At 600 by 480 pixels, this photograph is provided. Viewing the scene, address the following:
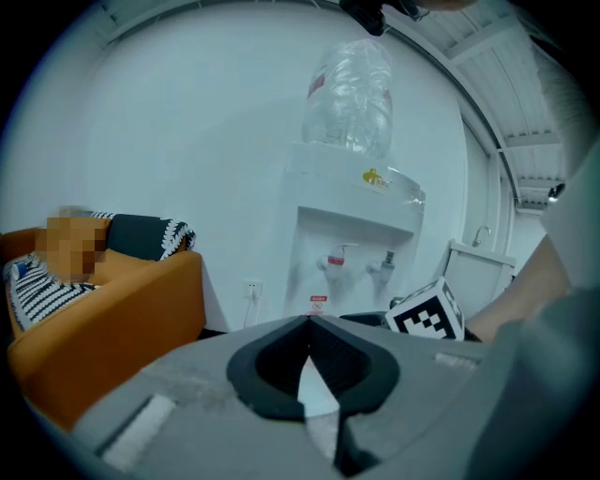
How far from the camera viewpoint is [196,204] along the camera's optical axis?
491mm

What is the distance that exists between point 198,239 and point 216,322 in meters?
0.401

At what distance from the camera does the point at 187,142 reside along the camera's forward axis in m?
0.438

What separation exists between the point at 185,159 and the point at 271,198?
427 mm

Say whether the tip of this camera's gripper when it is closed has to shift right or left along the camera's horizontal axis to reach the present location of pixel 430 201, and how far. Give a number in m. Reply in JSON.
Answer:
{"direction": "right", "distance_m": 0.771}

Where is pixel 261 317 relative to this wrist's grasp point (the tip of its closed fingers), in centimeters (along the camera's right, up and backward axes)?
(-19.6, -29.2, -48.3)

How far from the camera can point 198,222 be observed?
1.644 ft

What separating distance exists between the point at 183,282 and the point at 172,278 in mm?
66

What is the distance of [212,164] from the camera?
47.7cm

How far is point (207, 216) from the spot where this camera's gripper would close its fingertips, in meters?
0.575

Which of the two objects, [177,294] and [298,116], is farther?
[298,116]

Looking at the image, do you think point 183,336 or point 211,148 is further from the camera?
point 211,148

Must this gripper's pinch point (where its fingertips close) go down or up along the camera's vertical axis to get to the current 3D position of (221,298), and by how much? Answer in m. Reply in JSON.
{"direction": "down", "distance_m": 0.198}

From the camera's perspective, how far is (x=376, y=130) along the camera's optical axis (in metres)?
0.299

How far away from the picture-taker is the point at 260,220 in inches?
21.11

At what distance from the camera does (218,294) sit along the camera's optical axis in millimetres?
554

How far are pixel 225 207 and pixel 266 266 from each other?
28.9 cm

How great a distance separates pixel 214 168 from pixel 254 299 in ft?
1.895

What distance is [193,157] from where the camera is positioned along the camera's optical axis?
0.457 m

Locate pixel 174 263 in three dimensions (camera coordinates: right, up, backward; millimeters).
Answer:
(-404, -69, -358)

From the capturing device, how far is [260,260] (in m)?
0.557

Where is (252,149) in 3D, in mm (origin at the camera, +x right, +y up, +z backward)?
(-198, 372, -491)

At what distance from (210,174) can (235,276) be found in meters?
0.431

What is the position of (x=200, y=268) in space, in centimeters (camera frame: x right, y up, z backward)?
(-42.4, -11.0, -51.0)

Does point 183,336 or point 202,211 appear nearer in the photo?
point 183,336
